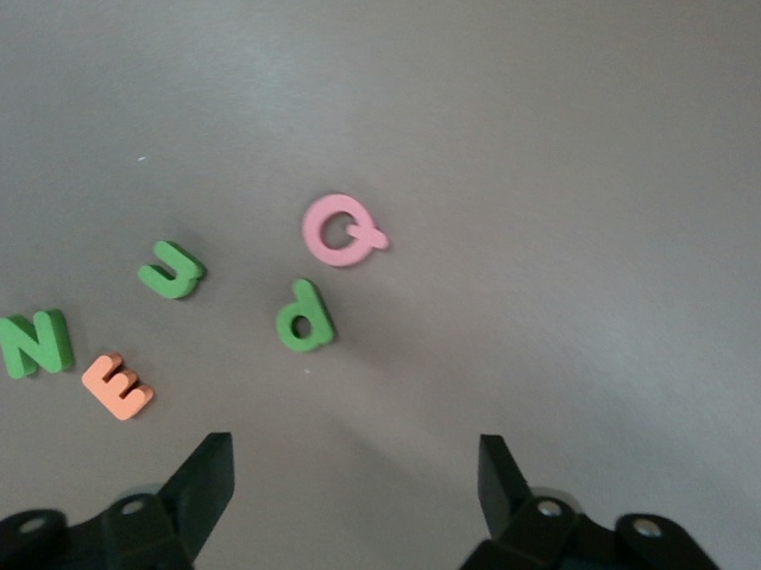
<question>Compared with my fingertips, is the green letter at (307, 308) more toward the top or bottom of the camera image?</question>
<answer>The green letter at (307, 308) is nearer the top of the camera image than the fingertips.</answer>
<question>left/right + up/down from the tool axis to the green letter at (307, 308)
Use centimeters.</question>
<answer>Lining up the fingers on the green letter at (307, 308) means moving them 2.6 centimeters left and 4.9 centimeters up.</answer>
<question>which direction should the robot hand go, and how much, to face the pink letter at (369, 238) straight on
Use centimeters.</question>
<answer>The alignment correction needed for the pink letter at (369, 238) in the end effector's frame is 0.3 centimeters right and 8.2 centimeters up.</answer>
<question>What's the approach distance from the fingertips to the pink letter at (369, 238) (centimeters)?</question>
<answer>The forward offset of the pink letter at (369, 238) from the gripper's fingertips along the tool axis is 5.5 centimeters.</answer>
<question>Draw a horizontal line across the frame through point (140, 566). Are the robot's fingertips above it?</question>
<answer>Yes.</answer>
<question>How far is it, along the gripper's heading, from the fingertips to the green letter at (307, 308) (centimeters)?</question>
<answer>The approach depth from the fingertips to the green letter at (307, 308) is about 5.8 centimeters.</answer>
